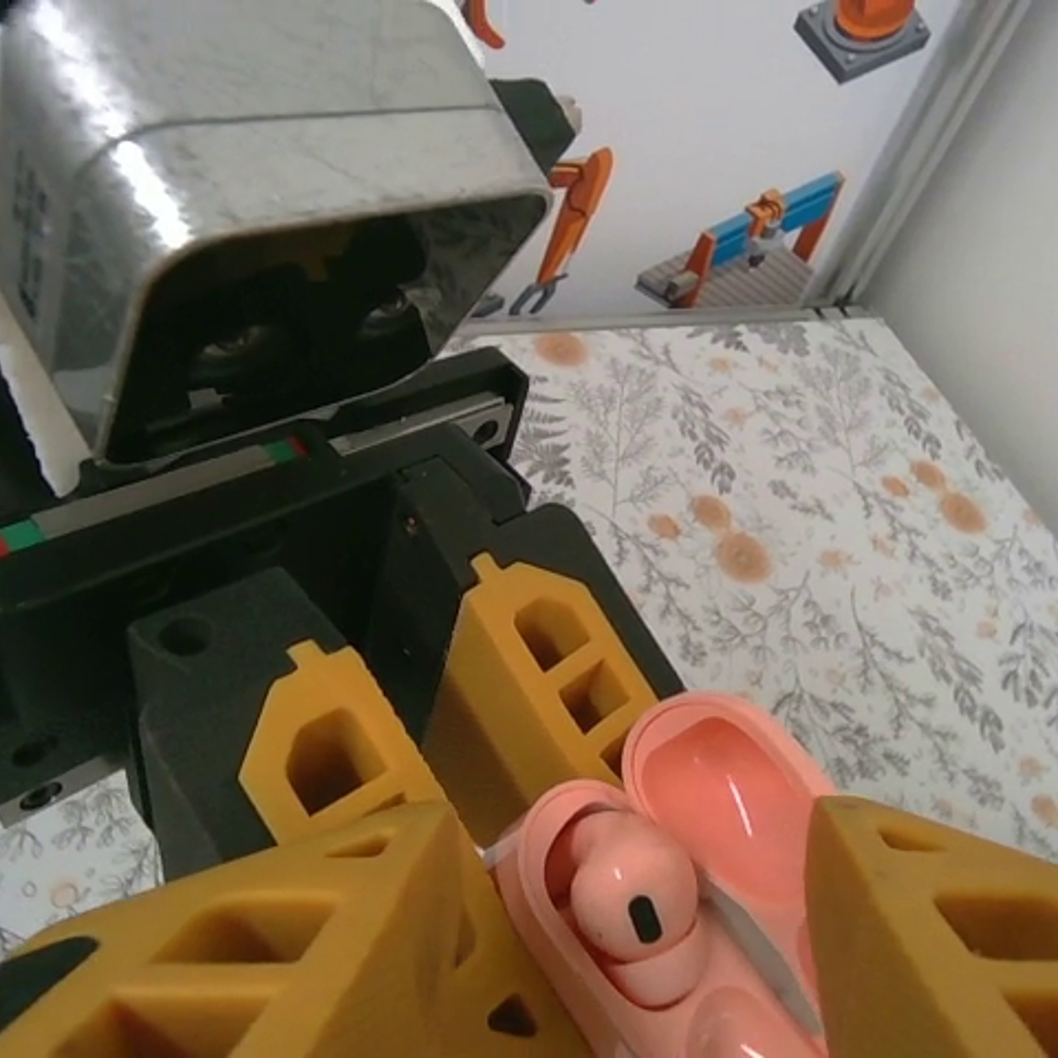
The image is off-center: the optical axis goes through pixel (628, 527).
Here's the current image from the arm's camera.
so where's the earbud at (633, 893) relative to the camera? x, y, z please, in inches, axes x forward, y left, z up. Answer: (4.0, 0.0, -1.7)
